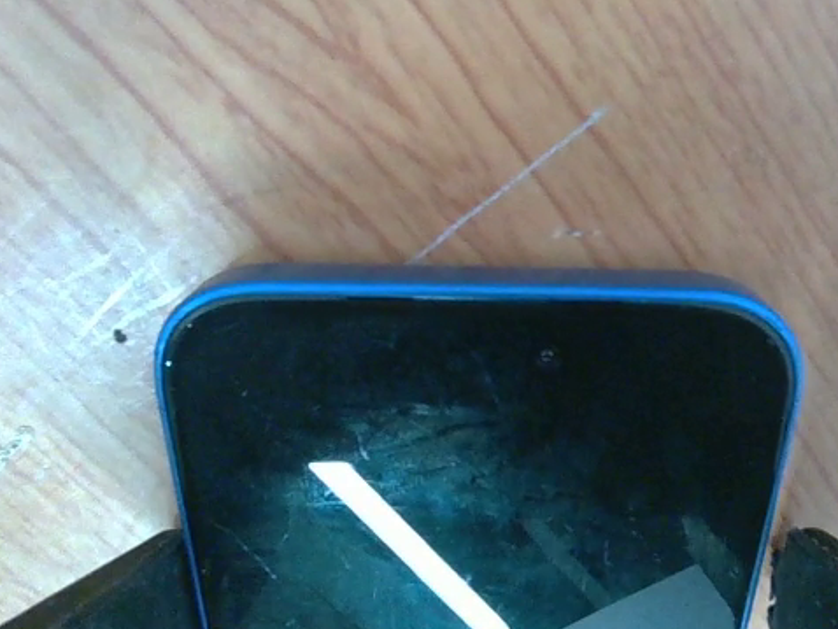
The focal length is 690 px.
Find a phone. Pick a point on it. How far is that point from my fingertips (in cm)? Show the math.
Where the fingertips would meet: pixel (489, 572), depth: about 9.5 cm
Phone: pixel (482, 477), depth: about 7.9 cm
Forward = object depth - fingertip depth = 7.9 - 9.5 = -1.6 cm
Right of the fingertips: about -0.1 cm
Down from the fingertips: about -1.7 cm
Distance = sqrt(forward^2 + right^2 + down^2) = sqrt((-1.6)^2 + (-0.1)^2 + (-1.7)^2) = 2.3 cm
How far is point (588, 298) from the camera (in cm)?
7.1
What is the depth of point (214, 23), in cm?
7.0
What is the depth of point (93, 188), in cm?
7.6
